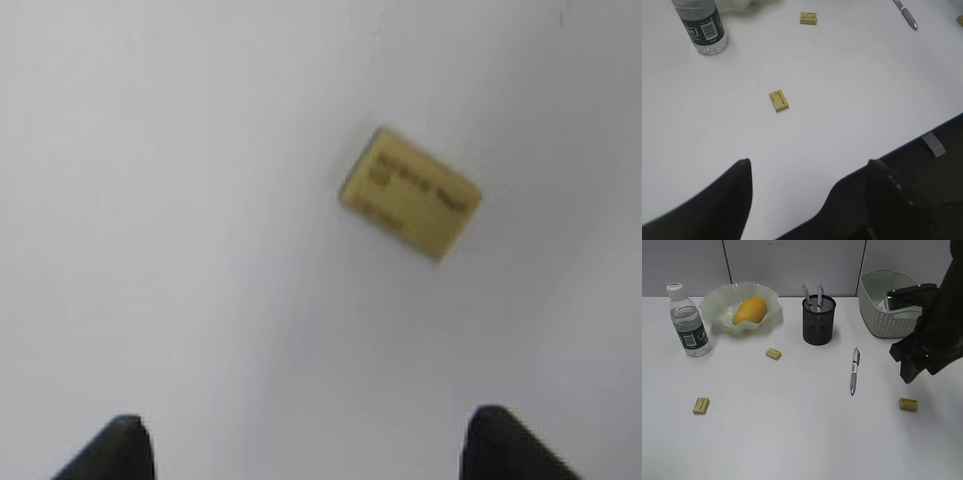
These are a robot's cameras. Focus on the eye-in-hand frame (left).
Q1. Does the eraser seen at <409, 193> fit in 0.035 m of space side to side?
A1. yep

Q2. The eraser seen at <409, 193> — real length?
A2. about 0.033 m

